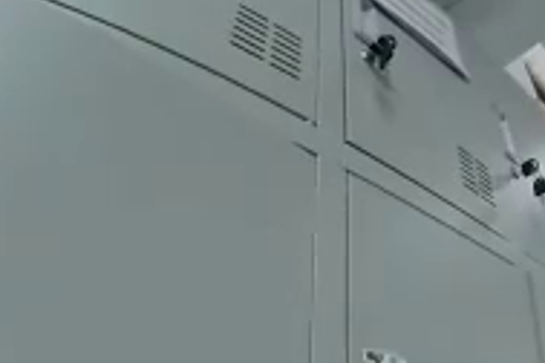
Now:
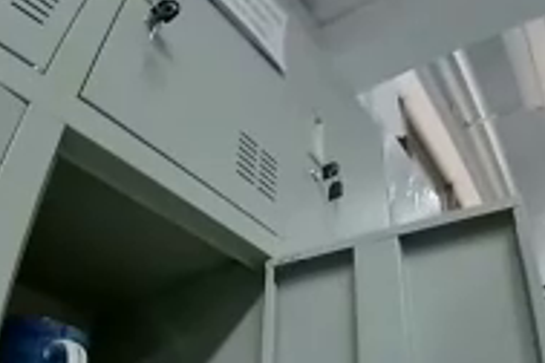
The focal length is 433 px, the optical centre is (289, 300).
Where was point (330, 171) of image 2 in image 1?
[529, 168]
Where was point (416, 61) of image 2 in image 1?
[544, 33]
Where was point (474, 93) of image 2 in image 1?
out of view
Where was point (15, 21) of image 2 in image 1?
[279, 80]
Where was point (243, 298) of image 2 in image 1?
hidden
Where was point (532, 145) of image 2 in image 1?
out of view
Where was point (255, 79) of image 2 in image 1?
[450, 91]
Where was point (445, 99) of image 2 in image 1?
out of view
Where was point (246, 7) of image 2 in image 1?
[421, 22]
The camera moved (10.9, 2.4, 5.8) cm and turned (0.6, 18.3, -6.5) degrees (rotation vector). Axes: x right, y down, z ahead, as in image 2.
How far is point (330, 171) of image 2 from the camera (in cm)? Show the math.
Match in image 1: (529, 168)
Lens distortion: too large to triangulate
Depth by eye ≈ 56.6 cm
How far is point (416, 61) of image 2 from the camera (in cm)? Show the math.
Match in image 1: (544, 33)
Lens distortion: too large to triangulate
Depth by eye ≈ 154.1 cm
